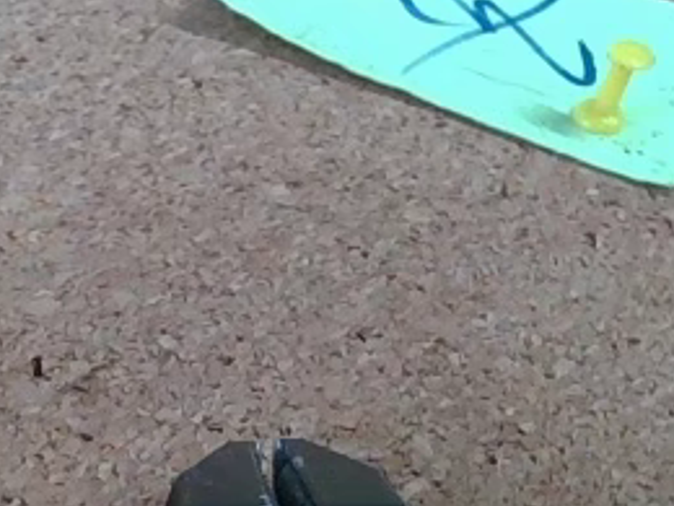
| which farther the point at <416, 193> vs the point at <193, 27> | point at <193, 27> |
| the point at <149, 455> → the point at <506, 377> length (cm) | 4.5 |
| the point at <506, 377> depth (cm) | 12.8 |
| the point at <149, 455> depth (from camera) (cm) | 11.0 |
